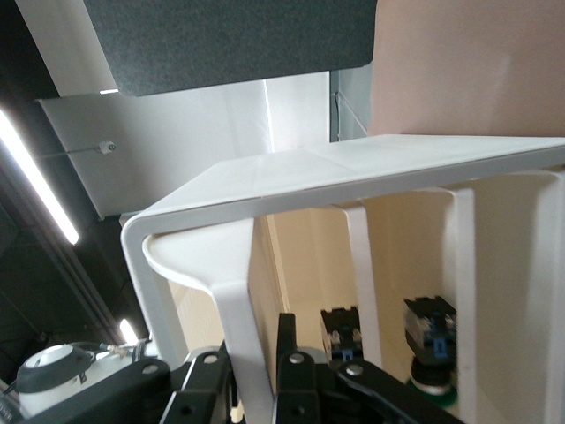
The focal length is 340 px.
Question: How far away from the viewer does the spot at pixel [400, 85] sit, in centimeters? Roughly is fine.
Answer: Around 50 cm.

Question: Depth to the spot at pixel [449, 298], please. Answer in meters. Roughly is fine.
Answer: Around 0.25 m.

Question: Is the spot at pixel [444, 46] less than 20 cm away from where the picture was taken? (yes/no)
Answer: No.

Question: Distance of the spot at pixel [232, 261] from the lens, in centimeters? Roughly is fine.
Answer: Around 15 cm.

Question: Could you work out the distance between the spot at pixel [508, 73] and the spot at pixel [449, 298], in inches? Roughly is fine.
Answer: Around 8 in.

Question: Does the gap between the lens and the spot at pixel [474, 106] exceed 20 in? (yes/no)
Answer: No.

